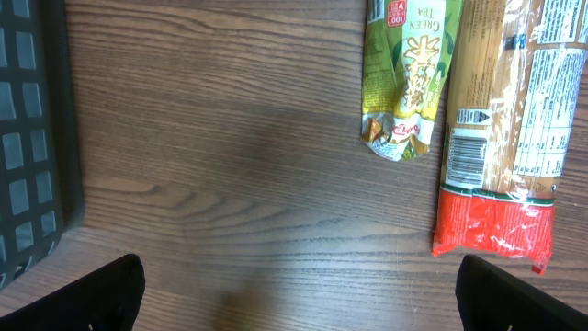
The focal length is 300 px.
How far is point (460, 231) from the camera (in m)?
0.23
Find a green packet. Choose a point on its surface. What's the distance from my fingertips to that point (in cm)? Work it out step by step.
Where the fingertips would meet: pixel (292, 272), depth ≈ 9.5 cm
Green packet: pixel (411, 30), depth ≈ 18.7 cm
Ahead = object depth - fingertip depth = 18.7 - 9.5 = 9.2 cm
Right of the fingertips ≈ 7.4 cm
Down from the fingertips ≈ -11.9 cm
Total distance = √(ahead² + right² + down²) = √(9.2² + 7.4² + (-11.9)²) = 16.8 cm
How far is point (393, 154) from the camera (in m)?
0.23
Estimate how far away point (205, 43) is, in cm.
25.7
